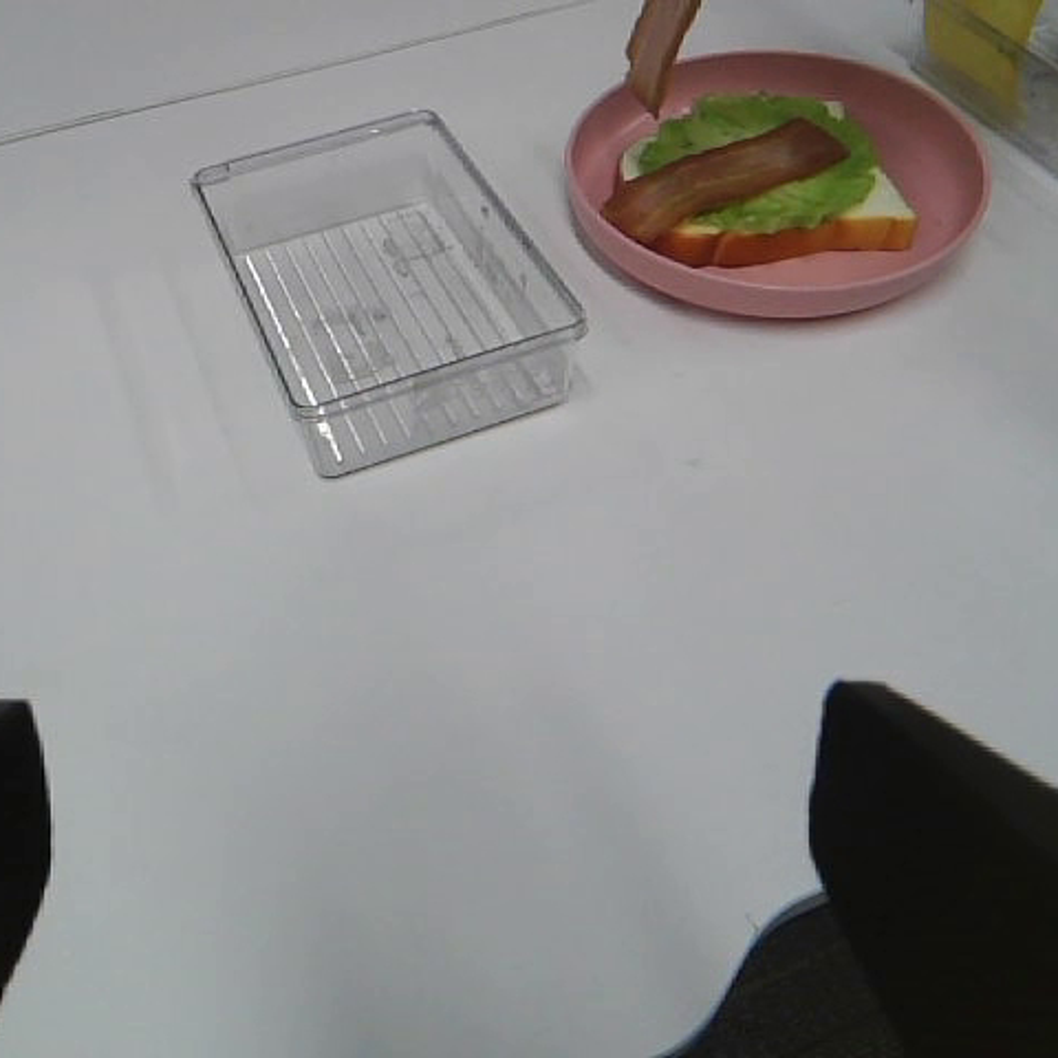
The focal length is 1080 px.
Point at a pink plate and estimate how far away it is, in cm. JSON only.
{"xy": [935, 159], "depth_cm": 57.5}
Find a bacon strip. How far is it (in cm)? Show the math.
Pixel: (728, 175)
Edges: (611, 223), (826, 133)
Apparent size = √((826 − 611)² + (223 − 133)²) = 233 px
Real size ≈ 12.2 cm
Distance = focal length × real size ÷ apparent size = 1080 × 12.2 ÷ 233 = 56.5 cm
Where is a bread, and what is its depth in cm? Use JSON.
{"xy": [880, 221], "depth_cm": 53.7}
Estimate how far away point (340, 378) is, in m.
0.519
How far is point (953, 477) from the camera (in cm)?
45.8
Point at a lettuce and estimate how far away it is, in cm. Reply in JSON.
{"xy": [724, 120], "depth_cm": 58.8}
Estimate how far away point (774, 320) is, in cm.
52.7
